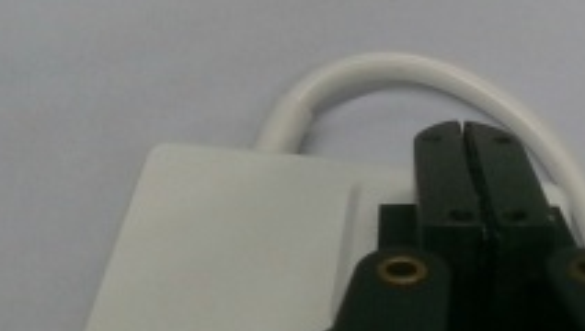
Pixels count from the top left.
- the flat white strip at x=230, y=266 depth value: 0.115 metres
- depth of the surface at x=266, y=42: 0.169 metres
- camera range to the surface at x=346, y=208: 0.116 metres
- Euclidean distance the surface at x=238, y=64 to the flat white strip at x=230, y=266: 0.069 metres
